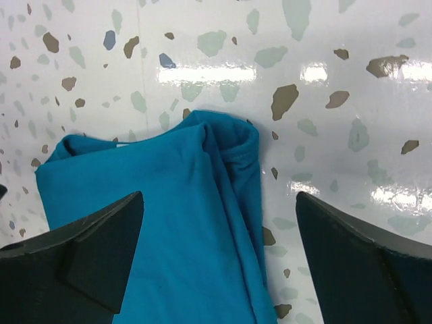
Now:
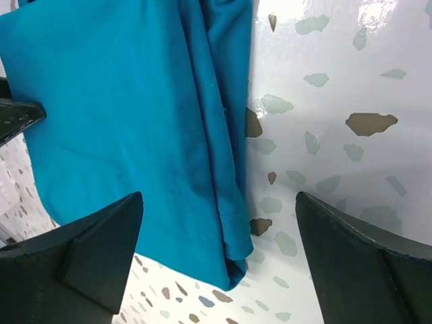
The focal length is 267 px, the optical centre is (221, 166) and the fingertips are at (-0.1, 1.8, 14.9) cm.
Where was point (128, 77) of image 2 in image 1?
[172, 215]
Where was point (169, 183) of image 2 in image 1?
[209, 290]
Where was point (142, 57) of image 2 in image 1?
[185, 203]
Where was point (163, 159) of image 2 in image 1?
[203, 272]
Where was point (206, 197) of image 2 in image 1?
[241, 298]
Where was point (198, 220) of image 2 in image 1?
[236, 317]
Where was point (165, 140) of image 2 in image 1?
[204, 259]
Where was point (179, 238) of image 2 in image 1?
out of view
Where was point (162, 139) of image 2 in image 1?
[203, 258]
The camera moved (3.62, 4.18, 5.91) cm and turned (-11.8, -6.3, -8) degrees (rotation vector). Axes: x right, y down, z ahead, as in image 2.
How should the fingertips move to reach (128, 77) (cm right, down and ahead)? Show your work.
Match in image 1: (172, 215)
Lens distortion: small
Without the rotation = (172, 215) rotated by (11.8, 6.3, 8) degrees = (200, 154)
Shift in y = 154 − 77 = 77 px
Pixels from centre = 154 − 166 = -12 px
Depth = (focal length × move down − pixels from centre × move ahead) ÷ shift = (267 × 4.18 − (-12) × 5.91) ÷ 77 = (1116.06 − (-70.92)) ÷ 77 = 1186.98 ÷ 77 = 15.4 cm
Right of the camera = (x − centre x) × depth ÷ focal length = (128 − 221) × 15.4 ÷ 267 = -5.4 cm
Down from the camera = (y − centre y) × depth ÷ focal length = (77 − 166) × 15.4 ÷ 267 = -5.1 cm
Offset = (right, down, depth) − fingertips = (-5.4, -5.1, 15.4) − (-0.1, 1.8, 14.9) = (-5.3, -6.9, 0.5) cm
Would closing now pinch that exact spot? no
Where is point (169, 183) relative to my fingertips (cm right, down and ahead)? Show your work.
Match in image 1: (209, 290)
Lens distortion: small
Without the rotation = (209, 290) rotated by (11.8, 6.3, 8) degrees = (226, 227)
Shift in x = 226 − 169 = 57 px
Pixels from centre = 226 − 221 = 5 px
Depth = (focal length × move right − pixels from centre × move ahead) ÷ shift = (267 × 3.62 − 5 × 5.91) ÷ 57 = (966.54 − 29.55) ÷ 57 = 936.99 ÷ 57 = 16.4 cm
Right of the camera = (x − centre x) × depth ÷ focal length = (169 − 221) × 16.4 ÷ 267 = -3.2 cm
Down from the camera = (y − centre y) × depth ÷ focal length = (183 − 166) × 16.4 ÷ 267 = 1.0 cm
Offset = (right, down, depth) − fingertips = (-3.2, 1.0, 16.4) − (-0.1, 1.8, 14.9) = (-3.1, -0.8, 1.5) cm
Would closing now pinch that exact spot? maybe
